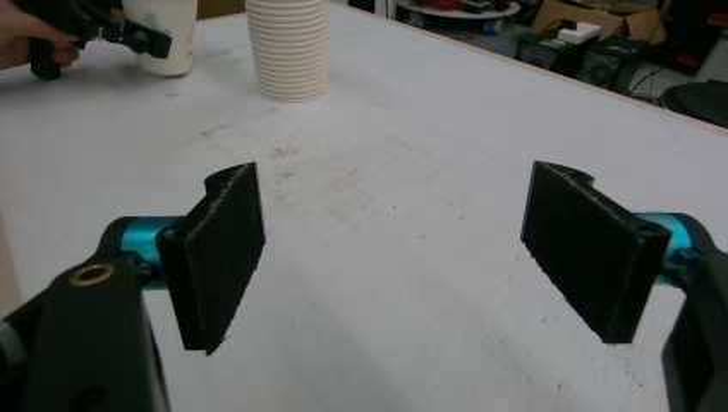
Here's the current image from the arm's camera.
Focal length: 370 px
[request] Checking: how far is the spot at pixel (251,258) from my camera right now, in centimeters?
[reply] 10.4
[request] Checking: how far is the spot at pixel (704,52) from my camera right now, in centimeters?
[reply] 204.6
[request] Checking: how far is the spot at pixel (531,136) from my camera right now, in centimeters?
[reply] 32.2
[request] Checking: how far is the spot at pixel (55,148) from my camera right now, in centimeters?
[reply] 29.3
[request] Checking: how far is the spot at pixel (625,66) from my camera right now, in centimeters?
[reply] 146.3
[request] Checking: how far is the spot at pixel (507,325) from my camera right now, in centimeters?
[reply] 18.3
